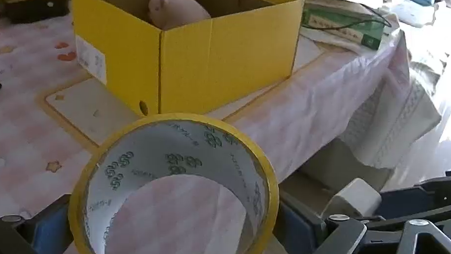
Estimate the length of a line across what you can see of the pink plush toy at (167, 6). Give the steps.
Actual size ~ 7.3 cm
Edges: (147, 12), (195, 0)
Apparent size = sqrt((195 - 147)**2 + (12 - 0)**2) = 49 px
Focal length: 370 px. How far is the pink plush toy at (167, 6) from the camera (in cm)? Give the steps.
Distance from the camera = focal length * actual size / apparent size = 370 * 7.3 / 49 = 55.1 cm
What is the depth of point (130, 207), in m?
0.312
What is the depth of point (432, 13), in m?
2.041
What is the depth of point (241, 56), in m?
0.420
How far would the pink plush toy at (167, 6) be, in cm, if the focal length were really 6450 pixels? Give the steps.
Distance from the camera = focal length * actual size / apparent size = 6450 * 7.3 / 49 = 960.9 cm
